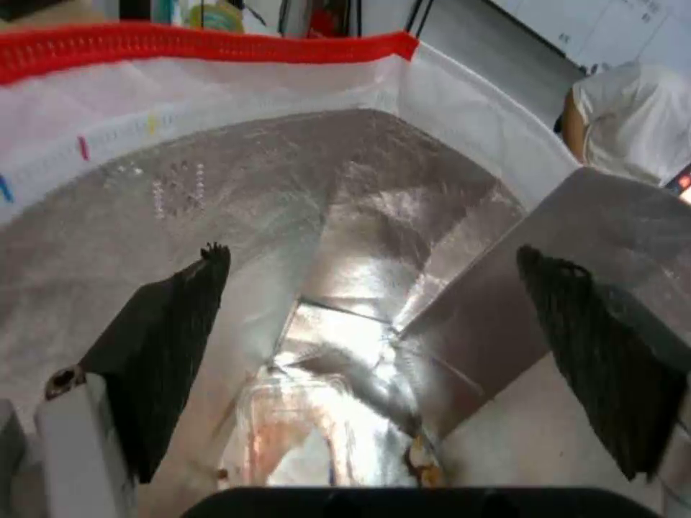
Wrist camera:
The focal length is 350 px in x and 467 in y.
Compute the depth of the spot at pixel <639, 147> in camera coordinates. Report lengths in m. Answer: About 1.45 metres
Say the depth of the spot at pixel <552, 55>. Report lengths in m. Answer: About 2.39 metres
How far do you reckon the spot at pixel <507, 50> is from the spot at pixel <671, 126> (m)? Answer: About 1.26 metres
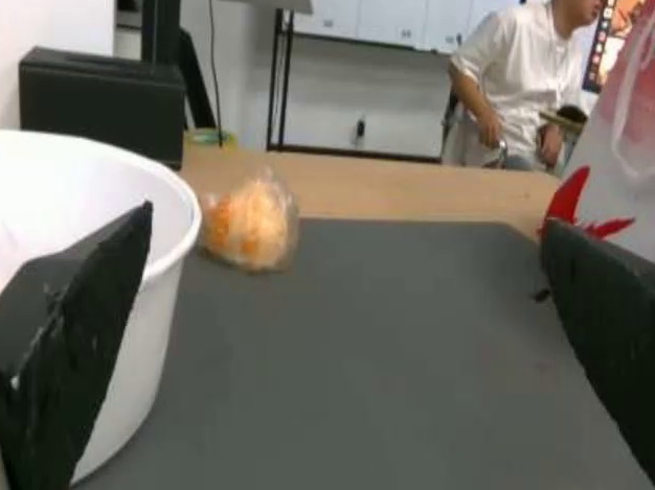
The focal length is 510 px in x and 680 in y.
Compute the depth of the spot at pixel <232, 282> in camera coordinates. Report lengths in m. Answer: About 0.46 metres
Say the depth of the spot at pixel <383, 53>. Report lengths in m. Answer: About 3.26 metres
How far do you reckon the spot at pixel <232, 282> is from the spot at pixel <4, 427> (m)? Answer: About 0.39 metres
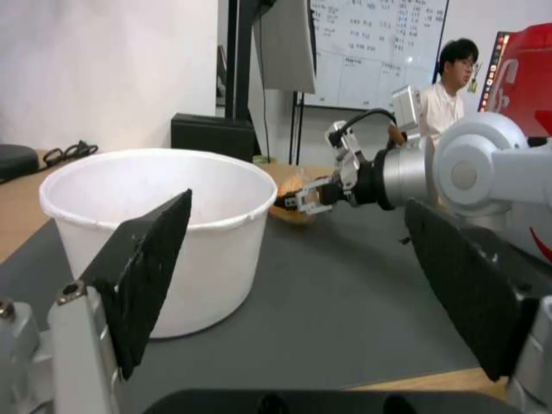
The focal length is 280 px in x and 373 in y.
Compute the depth of the spot at pixel <127, 345> in camera coordinates. Report lengths in m. Answer: About 0.08 metres
Say the depth of the spot at pixel <487, 308>. Report lengths in m. Answer: About 0.08 metres
How far do you reckon the spot at pixel <52, 240> is from the spot at pixel <365, 146> (m)? Answer: About 3.31 metres
